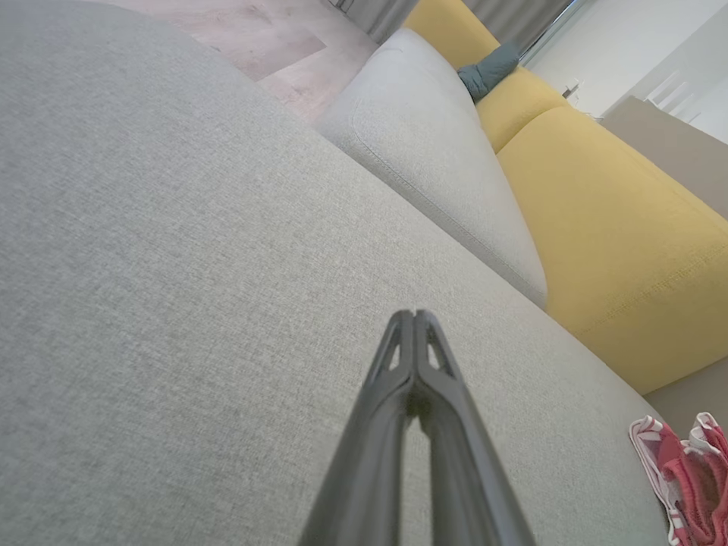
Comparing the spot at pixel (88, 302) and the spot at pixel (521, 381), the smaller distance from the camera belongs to the spot at pixel (88, 302).
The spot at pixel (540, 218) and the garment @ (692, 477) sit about eighty centimetres from each other.
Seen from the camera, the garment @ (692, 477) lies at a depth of thirty-two centimetres.
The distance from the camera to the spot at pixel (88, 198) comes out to nineteen centimetres.
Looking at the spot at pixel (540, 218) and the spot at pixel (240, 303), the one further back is the spot at pixel (540, 218).
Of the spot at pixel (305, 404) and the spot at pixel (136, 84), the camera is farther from the spot at pixel (136, 84).
